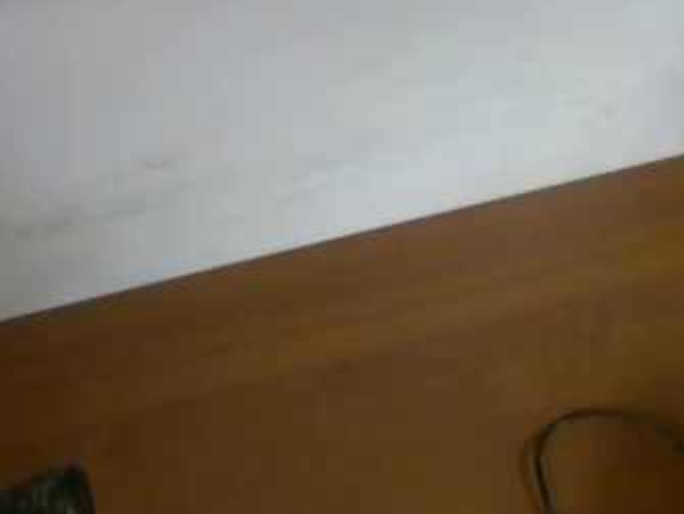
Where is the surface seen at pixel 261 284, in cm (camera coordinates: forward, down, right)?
(76.6, 3.2, -8.7)

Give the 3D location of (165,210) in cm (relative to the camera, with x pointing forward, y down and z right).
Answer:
(70.7, -4.7, -17.6)

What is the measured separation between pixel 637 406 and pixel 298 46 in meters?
0.448

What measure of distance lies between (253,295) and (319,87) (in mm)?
256

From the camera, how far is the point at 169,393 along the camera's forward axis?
2.318 feet

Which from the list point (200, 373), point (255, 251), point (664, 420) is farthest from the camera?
point (255, 251)

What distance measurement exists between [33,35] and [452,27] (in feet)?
1.093

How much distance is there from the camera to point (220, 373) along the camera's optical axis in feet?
2.327

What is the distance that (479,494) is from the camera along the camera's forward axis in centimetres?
58.2

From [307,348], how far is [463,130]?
0.278 metres

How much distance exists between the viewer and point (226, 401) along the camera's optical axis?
2.258 ft

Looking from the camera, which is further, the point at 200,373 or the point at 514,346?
the point at 200,373

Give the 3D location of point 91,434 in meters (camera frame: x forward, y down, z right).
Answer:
(0.696, 0.178, -0.247)

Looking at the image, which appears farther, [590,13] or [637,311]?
[637,311]

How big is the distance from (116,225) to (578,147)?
1.641 ft

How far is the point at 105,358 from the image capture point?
748mm

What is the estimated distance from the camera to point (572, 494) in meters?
0.565

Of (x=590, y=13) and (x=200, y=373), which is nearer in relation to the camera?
(x=590, y=13)

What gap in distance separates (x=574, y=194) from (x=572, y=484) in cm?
34.1

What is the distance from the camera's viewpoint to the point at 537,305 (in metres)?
0.681

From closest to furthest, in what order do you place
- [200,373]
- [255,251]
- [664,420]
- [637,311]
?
[664,420] → [637,311] → [200,373] → [255,251]

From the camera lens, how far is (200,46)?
56.4cm

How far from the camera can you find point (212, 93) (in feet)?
1.975
